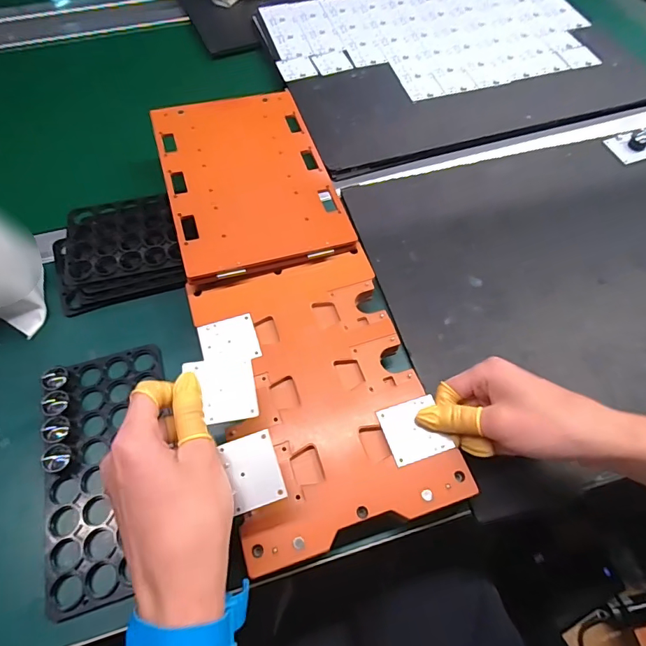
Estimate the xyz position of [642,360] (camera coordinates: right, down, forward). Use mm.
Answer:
(290, 34, 395)

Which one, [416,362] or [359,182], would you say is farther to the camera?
[359,182]

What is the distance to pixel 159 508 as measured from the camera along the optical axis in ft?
0.770

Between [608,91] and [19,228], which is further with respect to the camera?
[608,91]

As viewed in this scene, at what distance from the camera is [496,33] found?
634 millimetres

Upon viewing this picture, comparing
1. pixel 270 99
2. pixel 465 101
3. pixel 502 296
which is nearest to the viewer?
pixel 502 296

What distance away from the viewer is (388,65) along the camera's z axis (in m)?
0.599

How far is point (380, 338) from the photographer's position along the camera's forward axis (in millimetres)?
375

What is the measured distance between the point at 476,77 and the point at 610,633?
906 mm

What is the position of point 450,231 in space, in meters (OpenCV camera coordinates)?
(0.138, -0.099, 0.471)

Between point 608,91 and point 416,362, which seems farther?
point 608,91

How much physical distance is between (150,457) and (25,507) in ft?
0.621

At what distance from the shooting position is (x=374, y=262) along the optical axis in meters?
0.450

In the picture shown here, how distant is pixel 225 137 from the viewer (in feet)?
1.527

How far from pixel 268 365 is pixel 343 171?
10.48 inches

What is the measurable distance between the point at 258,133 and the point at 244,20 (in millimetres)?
343

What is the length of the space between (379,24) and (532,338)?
524mm

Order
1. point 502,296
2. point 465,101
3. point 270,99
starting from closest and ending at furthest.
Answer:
1. point 502,296
2. point 270,99
3. point 465,101

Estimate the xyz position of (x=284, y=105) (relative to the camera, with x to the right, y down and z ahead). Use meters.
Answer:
(-0.044, -0.248, 0.497)

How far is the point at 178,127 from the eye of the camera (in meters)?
0.465

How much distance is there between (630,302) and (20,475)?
570 mm

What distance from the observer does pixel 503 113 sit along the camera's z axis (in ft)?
1.817

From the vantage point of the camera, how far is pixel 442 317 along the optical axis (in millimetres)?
422
